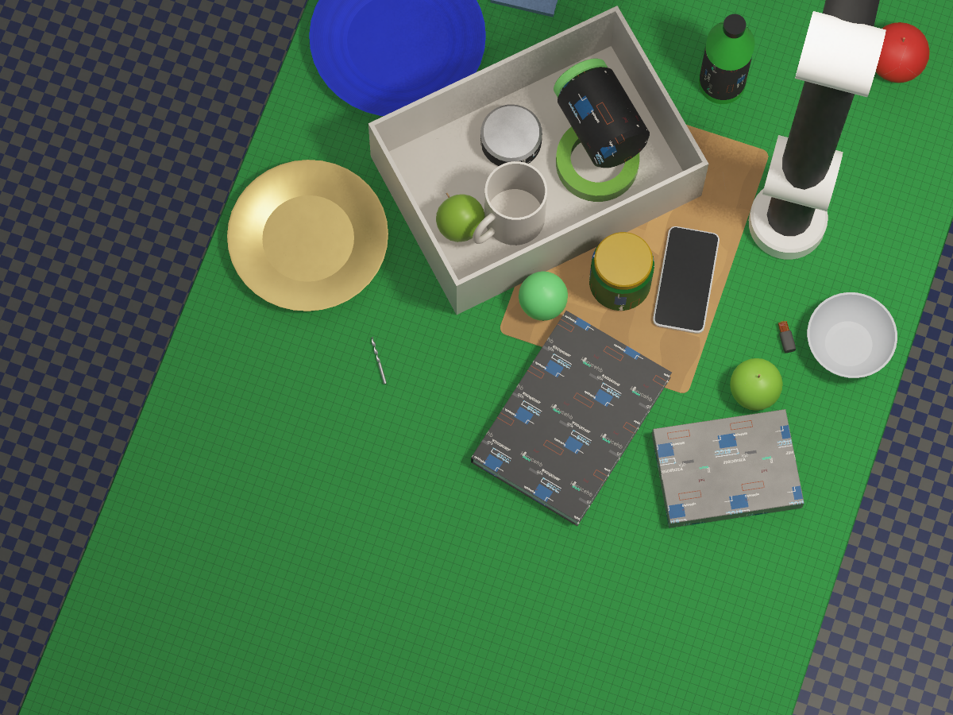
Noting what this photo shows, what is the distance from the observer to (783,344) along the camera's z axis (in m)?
3.95

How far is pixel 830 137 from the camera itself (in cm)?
360.8

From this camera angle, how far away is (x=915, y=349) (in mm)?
4847

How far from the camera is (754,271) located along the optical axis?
13.103ft

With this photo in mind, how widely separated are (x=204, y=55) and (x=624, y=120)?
4.174 feet

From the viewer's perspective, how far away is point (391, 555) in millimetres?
3869

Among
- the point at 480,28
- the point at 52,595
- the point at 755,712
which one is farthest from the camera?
the point at 52,595

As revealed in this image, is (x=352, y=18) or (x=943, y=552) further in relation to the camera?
(x=943, y=552)

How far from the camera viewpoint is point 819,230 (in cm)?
397.5

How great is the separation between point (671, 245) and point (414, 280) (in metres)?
0.35

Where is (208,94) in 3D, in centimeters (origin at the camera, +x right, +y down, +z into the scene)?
(-45.7, -44.8, 497.8)

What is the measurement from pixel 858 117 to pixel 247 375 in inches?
36.33

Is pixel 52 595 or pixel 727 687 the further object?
pixel 52 595

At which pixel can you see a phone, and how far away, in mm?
[686,280], 3980 mm

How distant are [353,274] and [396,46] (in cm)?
34.6

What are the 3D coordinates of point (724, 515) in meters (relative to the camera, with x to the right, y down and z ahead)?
(0.329, 0.210, 3.865)

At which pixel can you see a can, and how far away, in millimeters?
[511, 135], 4010 millimeters

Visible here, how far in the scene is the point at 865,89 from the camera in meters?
3.39

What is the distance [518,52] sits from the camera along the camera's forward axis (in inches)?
155.86
